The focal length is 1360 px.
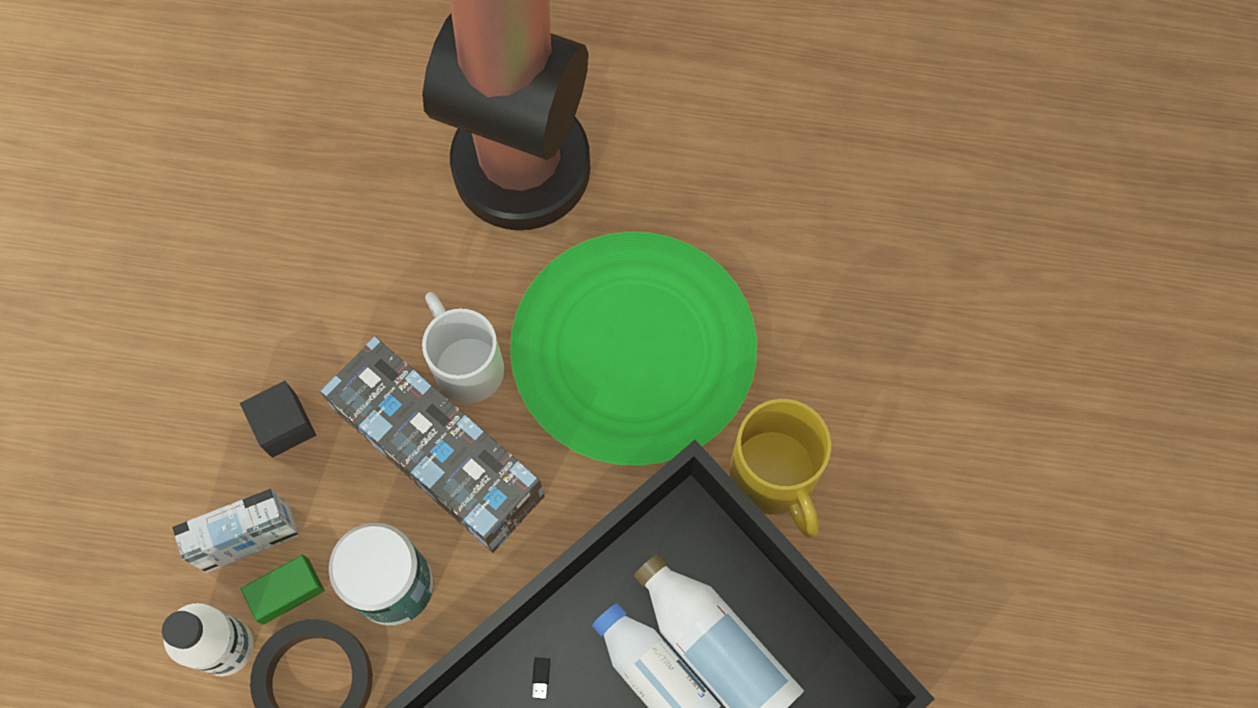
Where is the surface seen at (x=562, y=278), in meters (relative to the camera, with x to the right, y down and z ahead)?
(-0.065, -0.073, 1.330)

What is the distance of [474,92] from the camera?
1.172m

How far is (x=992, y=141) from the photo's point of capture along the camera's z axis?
1.389 metres

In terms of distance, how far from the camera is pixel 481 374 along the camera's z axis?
48.72 inches

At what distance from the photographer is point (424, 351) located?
123.6 centimetres

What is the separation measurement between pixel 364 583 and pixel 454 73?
44.0 cm

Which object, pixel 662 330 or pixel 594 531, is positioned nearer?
pixel 594 531

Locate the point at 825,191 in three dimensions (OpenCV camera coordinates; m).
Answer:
(0.198, -0.163, 1.372)

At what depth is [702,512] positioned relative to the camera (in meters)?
1.266

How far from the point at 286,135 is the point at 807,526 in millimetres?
663

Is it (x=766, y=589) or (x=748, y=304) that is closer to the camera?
(x=766, y=589)

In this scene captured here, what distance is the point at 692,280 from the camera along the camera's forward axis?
1.331 m

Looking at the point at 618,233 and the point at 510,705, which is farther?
the point at 618,233

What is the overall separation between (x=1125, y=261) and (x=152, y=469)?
37.96 inches

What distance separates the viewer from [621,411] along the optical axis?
1.296 metres

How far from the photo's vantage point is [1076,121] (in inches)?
54.96

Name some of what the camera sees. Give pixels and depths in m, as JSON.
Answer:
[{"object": "bottle", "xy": [715, 641], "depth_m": 1.170}, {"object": "mug", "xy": [782, 459], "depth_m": 1.281}]

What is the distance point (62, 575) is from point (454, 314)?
43.3cm
